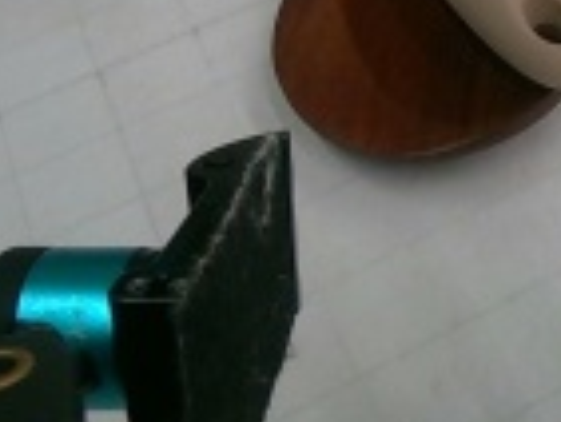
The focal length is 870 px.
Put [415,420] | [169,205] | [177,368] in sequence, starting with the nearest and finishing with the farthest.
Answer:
[177,368] → [415,420] → [169,205]

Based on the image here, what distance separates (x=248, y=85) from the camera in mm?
198

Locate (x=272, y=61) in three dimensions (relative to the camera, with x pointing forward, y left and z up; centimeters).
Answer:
(20.1, 0.1, 3.4)

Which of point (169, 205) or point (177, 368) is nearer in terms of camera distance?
point (177, 368)

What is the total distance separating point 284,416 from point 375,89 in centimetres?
6.6

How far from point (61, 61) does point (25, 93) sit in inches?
0.44

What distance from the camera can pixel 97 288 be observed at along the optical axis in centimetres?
8.0

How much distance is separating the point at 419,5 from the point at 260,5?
0.044 metres

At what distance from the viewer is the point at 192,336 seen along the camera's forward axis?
73 millimetres

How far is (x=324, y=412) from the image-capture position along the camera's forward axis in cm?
15.5

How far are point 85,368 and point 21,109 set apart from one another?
14.6 centimetres

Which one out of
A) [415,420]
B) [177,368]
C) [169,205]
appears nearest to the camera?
[177,368]

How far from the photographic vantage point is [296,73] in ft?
0.594

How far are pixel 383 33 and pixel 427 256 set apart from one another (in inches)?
1.98

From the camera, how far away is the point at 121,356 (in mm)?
73

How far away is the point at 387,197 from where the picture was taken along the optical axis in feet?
0.573

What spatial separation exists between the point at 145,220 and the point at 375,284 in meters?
0.051

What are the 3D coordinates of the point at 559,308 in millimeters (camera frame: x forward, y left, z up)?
(153, -51, -18)

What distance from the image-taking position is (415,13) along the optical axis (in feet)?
0.601

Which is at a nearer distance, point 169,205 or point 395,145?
point 395,145

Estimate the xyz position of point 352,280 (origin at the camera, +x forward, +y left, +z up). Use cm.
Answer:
(16.7, -1.4, -1.3)

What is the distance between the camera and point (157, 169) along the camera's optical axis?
0.192 metres
